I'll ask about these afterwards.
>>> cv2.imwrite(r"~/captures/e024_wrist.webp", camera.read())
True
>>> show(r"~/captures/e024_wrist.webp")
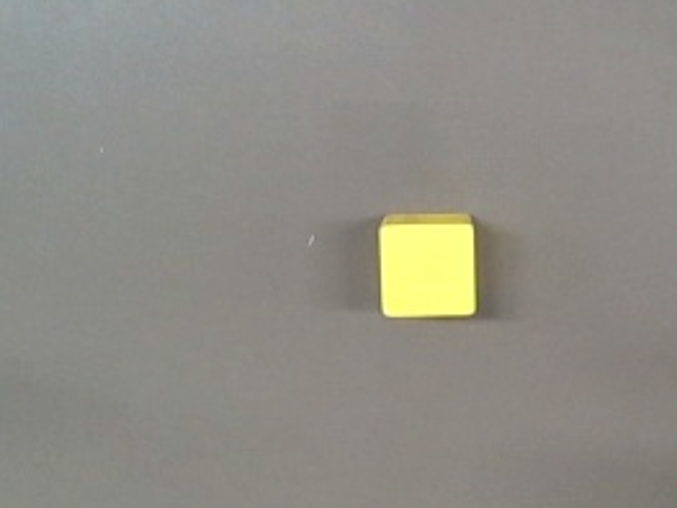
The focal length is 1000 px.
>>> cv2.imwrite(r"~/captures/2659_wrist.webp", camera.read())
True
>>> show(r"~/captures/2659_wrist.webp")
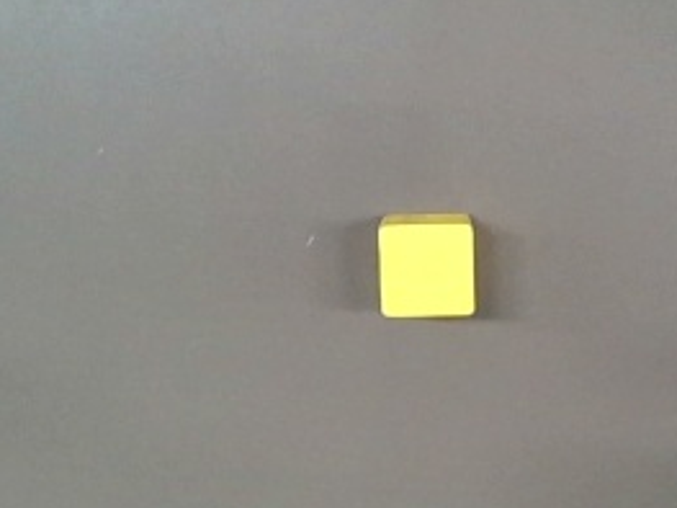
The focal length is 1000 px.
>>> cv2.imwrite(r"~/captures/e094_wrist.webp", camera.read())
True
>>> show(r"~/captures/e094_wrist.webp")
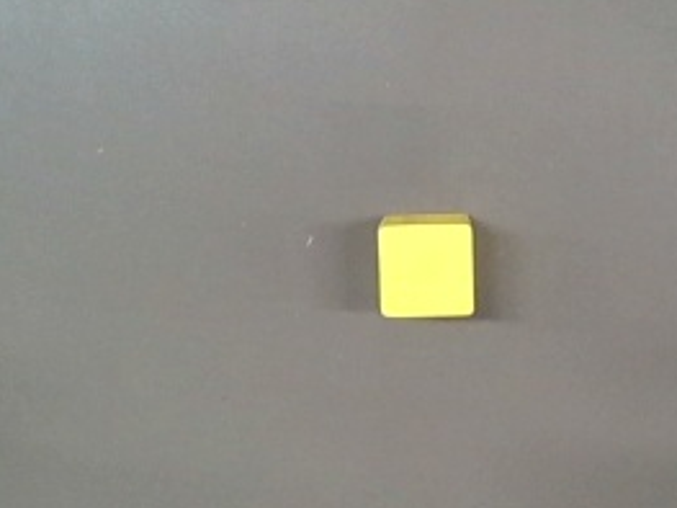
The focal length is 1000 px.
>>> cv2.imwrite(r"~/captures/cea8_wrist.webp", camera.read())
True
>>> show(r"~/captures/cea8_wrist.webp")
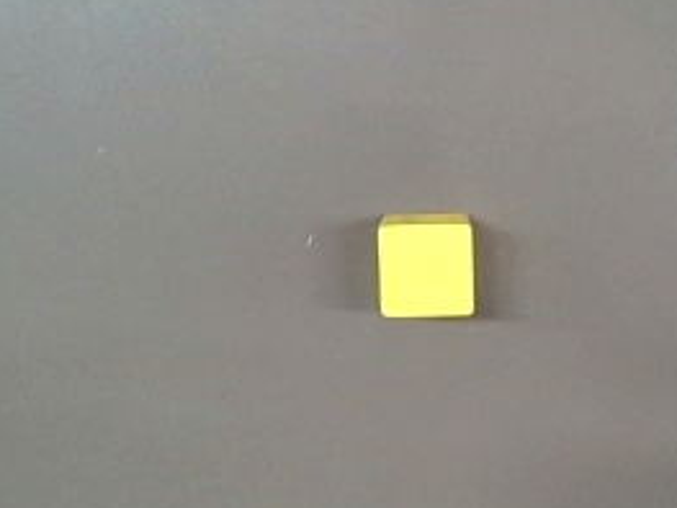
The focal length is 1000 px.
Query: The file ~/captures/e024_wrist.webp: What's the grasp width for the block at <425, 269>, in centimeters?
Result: Best guess: 5.3 centimeters.
